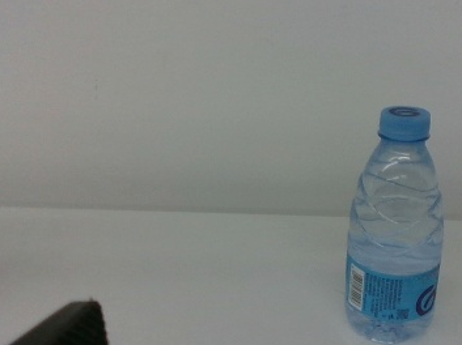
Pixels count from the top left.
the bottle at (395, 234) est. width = 6.0 centimeters.
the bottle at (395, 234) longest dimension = 16.0 centimeters.
